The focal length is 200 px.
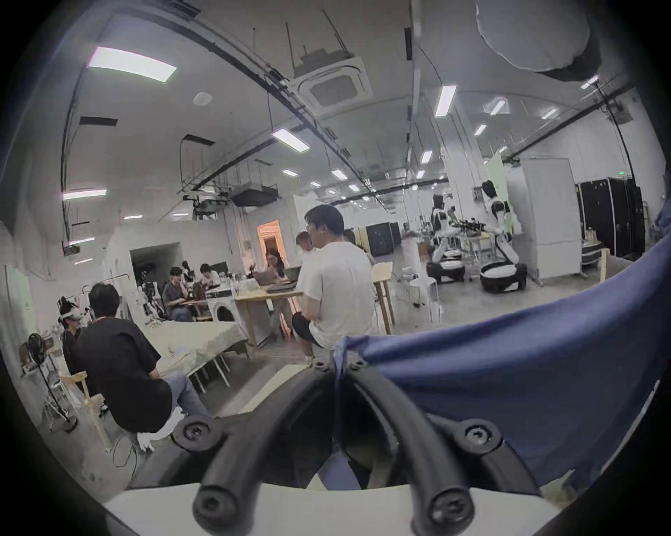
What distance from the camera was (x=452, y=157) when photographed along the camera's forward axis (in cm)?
438.5

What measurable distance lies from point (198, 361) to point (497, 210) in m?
3.568

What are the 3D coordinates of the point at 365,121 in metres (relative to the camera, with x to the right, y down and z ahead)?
(0.995, -5.004, 5.543)

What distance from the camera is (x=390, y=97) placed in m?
4.351

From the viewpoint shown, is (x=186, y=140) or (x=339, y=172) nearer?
(x=186, y=140)

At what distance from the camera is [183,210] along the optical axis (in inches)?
222.04

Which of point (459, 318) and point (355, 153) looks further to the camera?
point (355, 153)

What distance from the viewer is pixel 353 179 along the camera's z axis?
789.1cm

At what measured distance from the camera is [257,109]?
3826mm

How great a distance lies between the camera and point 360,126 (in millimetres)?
5797

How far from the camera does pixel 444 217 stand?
2.979 metres

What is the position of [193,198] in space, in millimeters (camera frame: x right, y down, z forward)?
(-4847, -2376, 5356)

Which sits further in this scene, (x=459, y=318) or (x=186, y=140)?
(x=186, y=140)

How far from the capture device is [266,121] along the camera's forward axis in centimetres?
435.8

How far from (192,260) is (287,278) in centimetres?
561.3

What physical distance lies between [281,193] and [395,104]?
5417mm

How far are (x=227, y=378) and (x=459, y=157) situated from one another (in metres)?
6.756

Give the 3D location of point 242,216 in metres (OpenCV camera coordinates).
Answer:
(-3.760, -2.103, 7.223)

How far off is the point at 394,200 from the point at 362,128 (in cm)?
309.8

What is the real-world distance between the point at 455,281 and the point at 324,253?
2982 mm

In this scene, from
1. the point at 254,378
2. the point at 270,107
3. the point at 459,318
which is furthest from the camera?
the point at 270,107

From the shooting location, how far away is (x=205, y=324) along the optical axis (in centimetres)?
182.9

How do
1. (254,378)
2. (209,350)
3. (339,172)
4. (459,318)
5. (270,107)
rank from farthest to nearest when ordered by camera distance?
(339,172) > (270,107) > (459,318) > (254,378) > (209,350)
